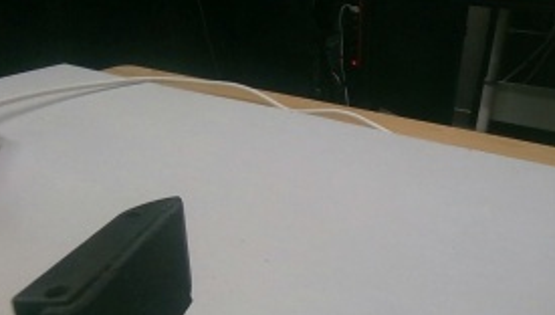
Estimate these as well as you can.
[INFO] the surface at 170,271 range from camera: 8.2 cm
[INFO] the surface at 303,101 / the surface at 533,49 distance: 167.4 cm
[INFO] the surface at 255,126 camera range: 46.9 cm
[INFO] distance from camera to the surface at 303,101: 58.2 cm
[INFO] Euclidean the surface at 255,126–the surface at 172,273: 38.9 cm
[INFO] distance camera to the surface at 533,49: 180.6 cm
